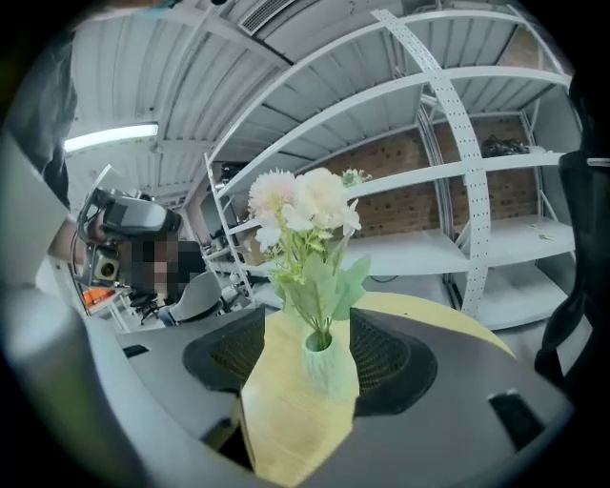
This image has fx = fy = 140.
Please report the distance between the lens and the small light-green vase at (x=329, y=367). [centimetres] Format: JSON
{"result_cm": 13}

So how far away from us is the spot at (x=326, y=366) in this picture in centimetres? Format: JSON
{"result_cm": 13}

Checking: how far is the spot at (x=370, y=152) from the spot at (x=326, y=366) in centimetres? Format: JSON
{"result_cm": 141}

